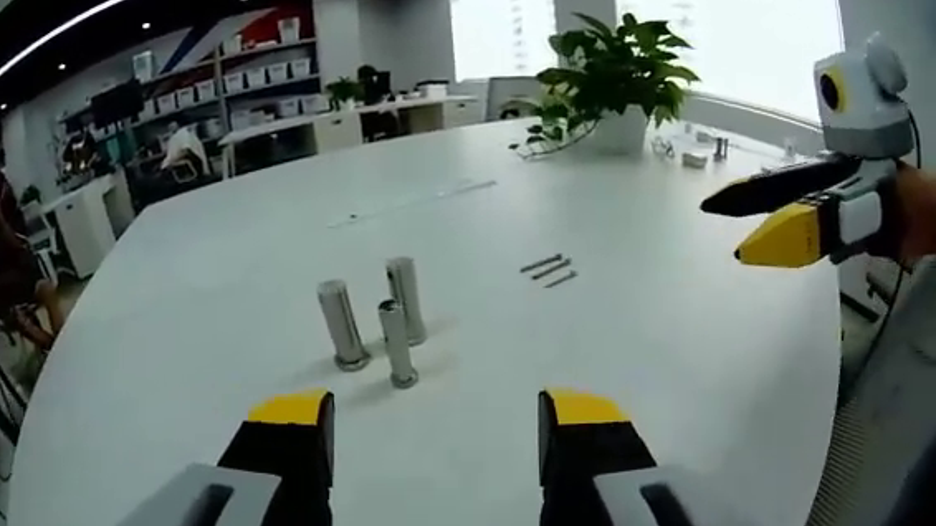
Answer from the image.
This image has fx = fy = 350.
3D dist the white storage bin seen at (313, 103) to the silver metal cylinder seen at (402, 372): 5261 millimeters
